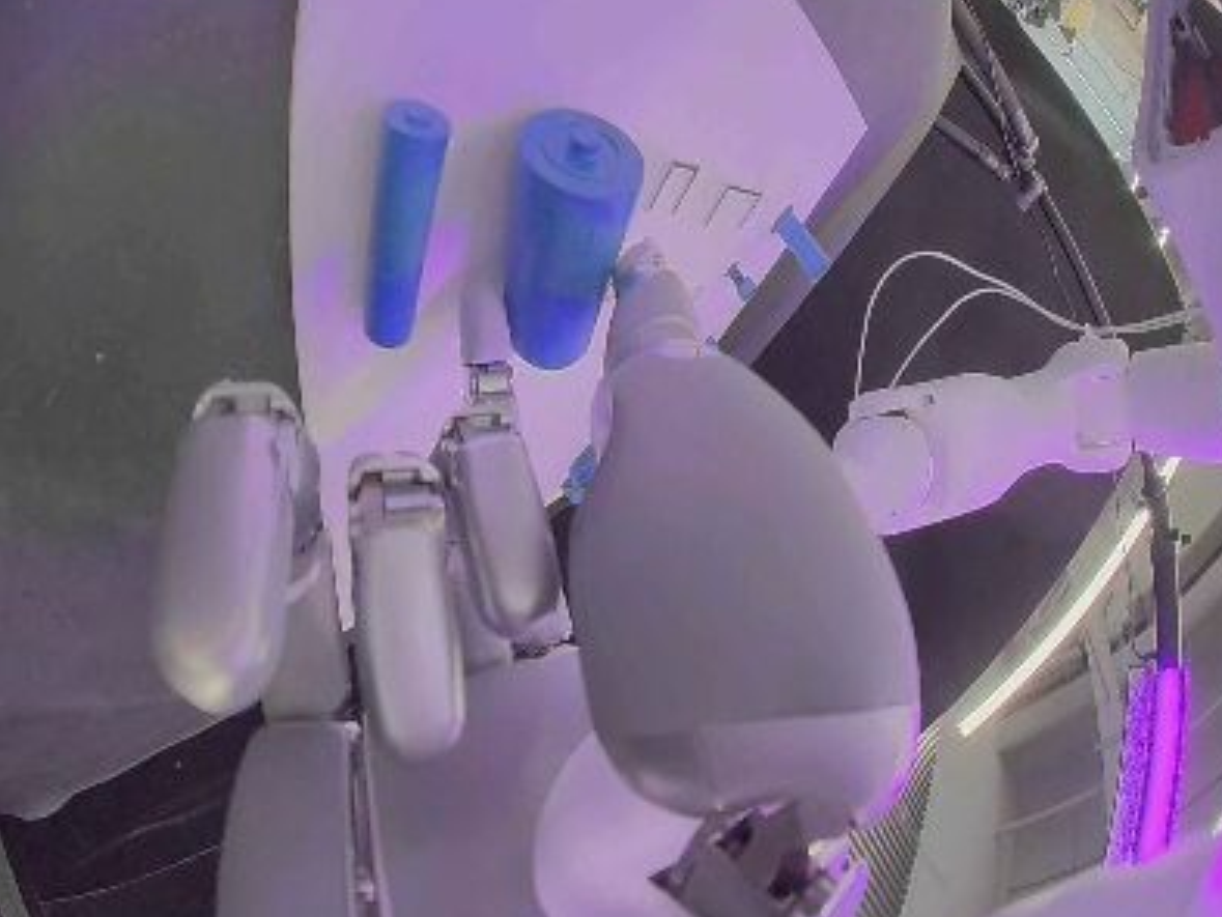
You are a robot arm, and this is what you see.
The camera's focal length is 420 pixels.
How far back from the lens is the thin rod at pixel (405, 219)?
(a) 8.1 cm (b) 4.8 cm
(a) 8.1 cm
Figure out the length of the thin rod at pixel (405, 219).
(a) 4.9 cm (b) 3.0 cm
(a) 4.9 cm
